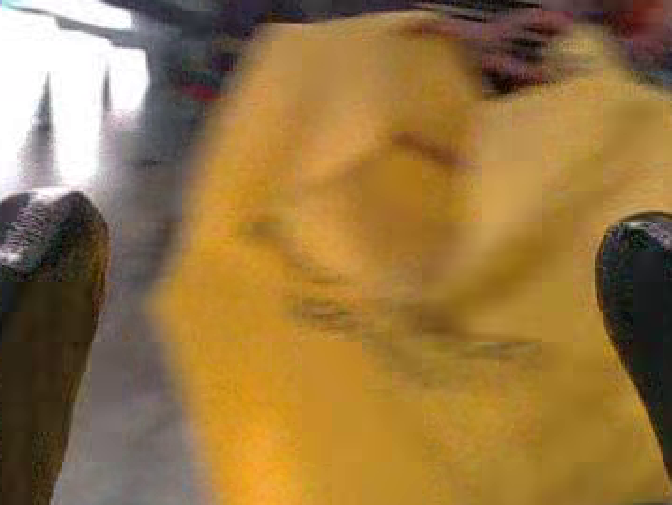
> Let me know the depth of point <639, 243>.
I'd say 9.7 cm.
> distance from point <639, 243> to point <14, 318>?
That's roughly 7.3 cm.
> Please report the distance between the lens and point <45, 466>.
Roughly 8.0 cm from the viewpoint.
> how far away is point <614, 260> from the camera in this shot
Looks like 10.3 cm.
